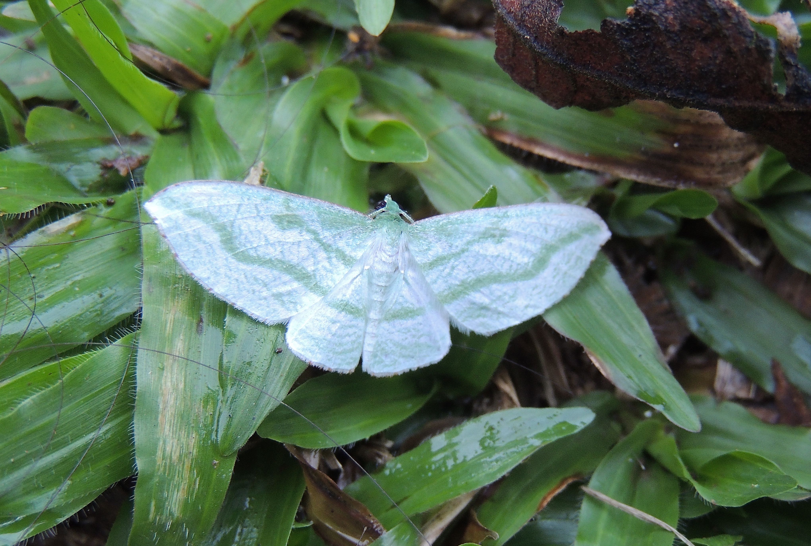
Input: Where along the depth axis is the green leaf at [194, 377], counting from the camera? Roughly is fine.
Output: 44mm
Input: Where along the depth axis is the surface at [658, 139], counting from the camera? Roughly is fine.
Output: 58mm
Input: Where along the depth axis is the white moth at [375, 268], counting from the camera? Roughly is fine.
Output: 51mm
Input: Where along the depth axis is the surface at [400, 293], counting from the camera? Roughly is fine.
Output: 51mm
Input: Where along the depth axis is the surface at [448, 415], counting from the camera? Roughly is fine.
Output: 56mm
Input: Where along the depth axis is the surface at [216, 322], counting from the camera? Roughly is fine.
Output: 47mm
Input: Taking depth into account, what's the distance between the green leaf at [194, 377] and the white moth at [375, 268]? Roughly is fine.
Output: 17mm
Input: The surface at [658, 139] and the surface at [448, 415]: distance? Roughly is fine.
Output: 34mm
